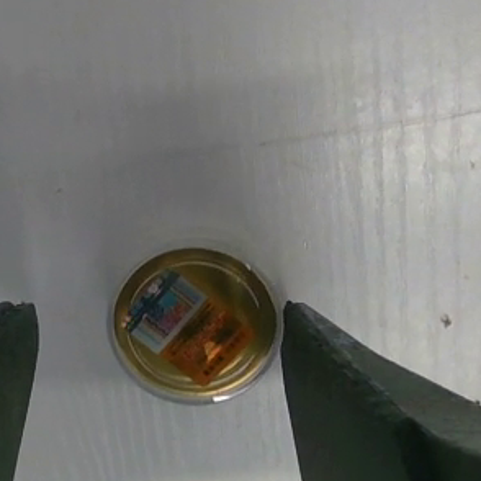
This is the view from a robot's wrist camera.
How wide is the small yellow container from the gripper's point of view?
[A] 0.291 metres [B] 0.037 metres [C] 0.073 metres [D] 0.146 metres

[B]

What depth would a depth sensor at the camera report for the small yellow container?
[A] 0.097 metres [B] 0.205 metres [C] 0.067 metres [D] 0.141 metres

[D]

